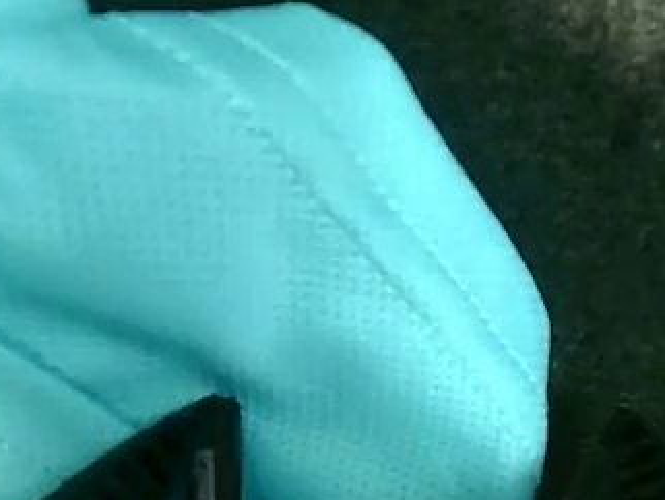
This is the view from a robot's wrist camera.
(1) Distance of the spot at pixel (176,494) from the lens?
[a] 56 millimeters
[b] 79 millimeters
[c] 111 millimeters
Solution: [c]
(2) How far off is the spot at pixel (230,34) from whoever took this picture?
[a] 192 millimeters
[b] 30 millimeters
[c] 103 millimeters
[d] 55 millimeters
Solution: [c]
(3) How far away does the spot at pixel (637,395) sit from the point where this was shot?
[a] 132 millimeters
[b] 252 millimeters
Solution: [a]
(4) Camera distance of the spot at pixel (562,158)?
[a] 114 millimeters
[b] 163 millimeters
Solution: [a]
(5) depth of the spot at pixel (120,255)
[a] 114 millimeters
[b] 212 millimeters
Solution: [a]
